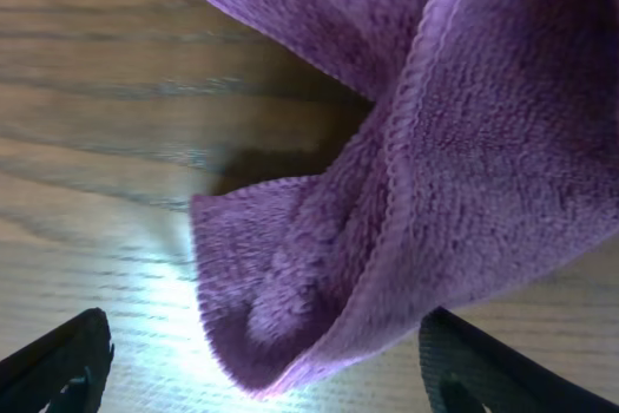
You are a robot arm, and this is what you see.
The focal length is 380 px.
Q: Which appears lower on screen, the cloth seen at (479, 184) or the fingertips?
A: The fingertips
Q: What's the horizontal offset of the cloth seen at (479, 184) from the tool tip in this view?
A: Right: 2 inches
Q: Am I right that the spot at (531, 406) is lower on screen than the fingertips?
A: Yes
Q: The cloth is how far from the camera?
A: Approx. 4 inches
